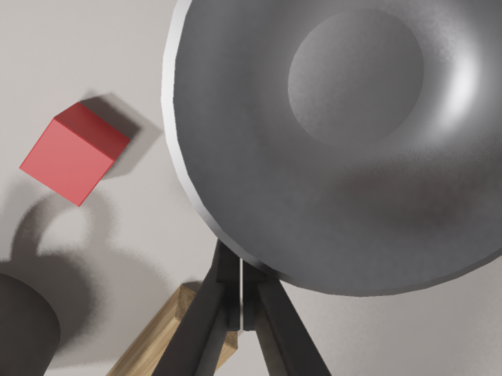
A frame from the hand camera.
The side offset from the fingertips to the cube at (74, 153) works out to 5.6 cm left.
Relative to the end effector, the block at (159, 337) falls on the left.
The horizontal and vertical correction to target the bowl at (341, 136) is 4.0 cm right and 4.5 cm up.
